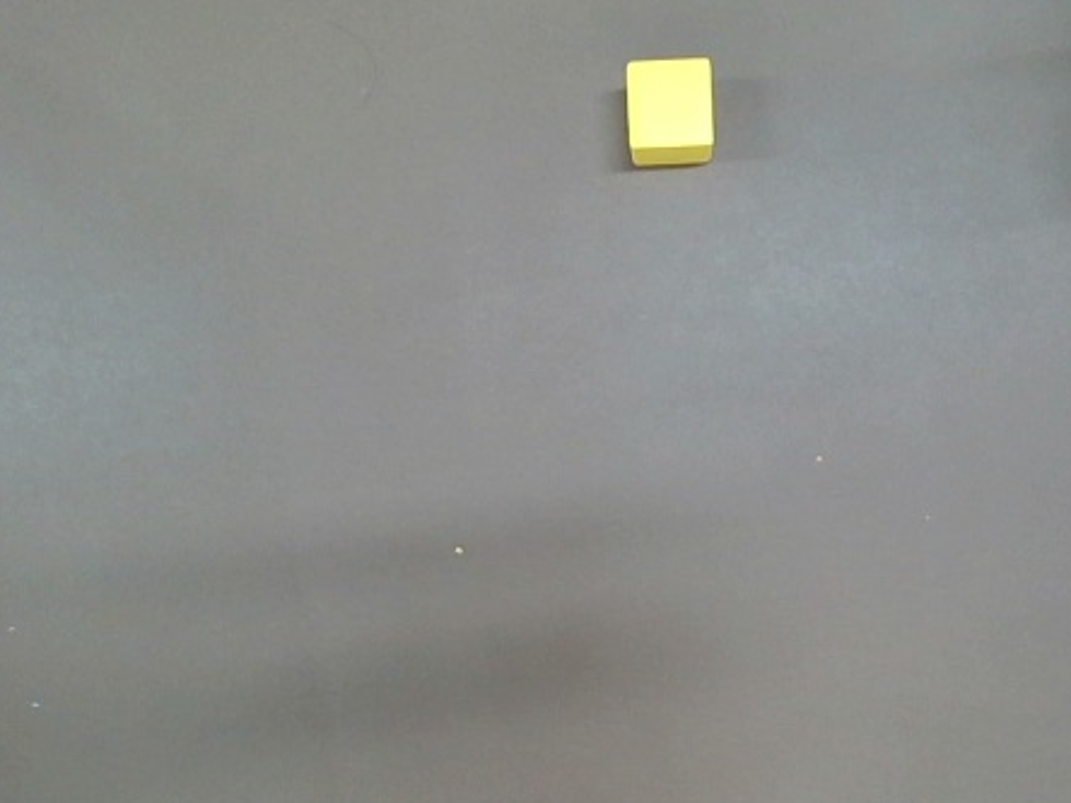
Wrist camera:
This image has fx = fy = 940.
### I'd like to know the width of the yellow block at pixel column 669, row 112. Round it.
5cm

